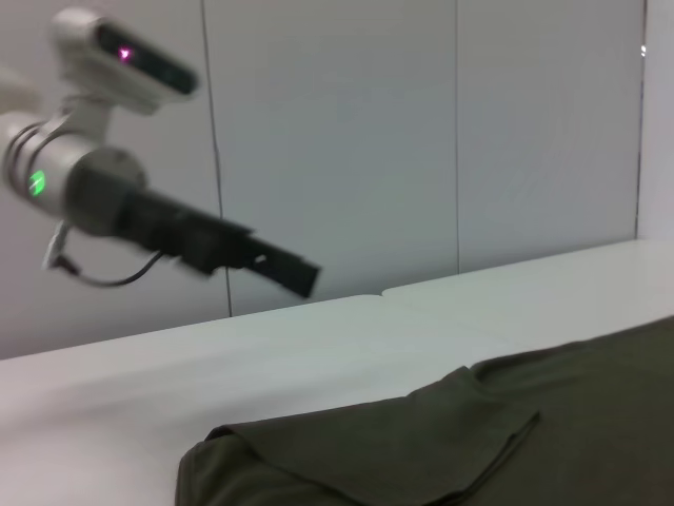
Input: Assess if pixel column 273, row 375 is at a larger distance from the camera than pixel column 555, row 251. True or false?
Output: false
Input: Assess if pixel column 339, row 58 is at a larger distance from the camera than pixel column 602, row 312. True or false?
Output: true
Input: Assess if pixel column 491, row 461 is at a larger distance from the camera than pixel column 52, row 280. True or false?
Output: false
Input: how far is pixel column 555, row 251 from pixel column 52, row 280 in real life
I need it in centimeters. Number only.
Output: 81.5
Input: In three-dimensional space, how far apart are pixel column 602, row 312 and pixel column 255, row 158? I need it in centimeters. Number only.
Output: 49.4
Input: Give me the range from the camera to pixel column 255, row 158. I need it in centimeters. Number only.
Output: 89.3
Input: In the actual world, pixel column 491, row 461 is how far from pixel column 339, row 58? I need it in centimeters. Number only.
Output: 65.2
